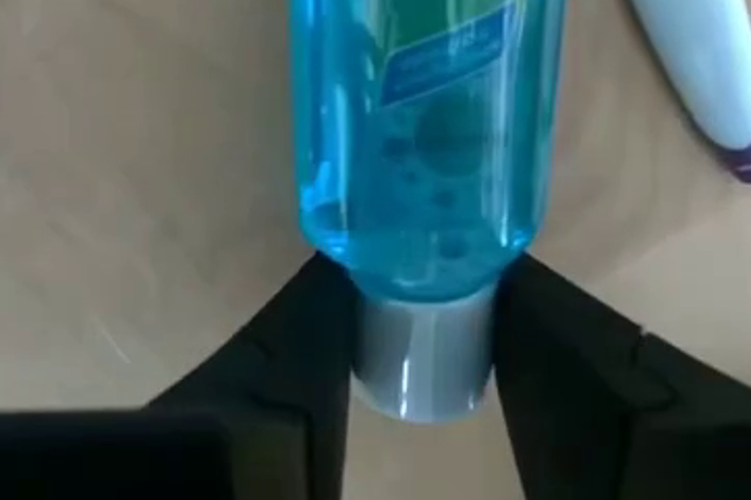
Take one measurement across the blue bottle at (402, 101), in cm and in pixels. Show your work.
Real size ≈ 3.1 cm
Opposite edges: (295, 101), (554, 101)
Apparent size = 554 - 295 = 259 px
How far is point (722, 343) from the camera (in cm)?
12.3
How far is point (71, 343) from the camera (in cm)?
10.5
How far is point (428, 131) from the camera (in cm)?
7.5
